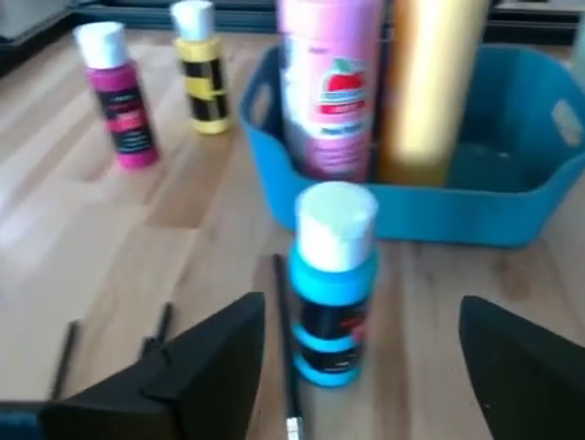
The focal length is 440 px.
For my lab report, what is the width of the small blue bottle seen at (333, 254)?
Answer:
about 3.1 centimeters
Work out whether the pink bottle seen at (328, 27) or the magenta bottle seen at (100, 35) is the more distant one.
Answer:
the magenta bottle
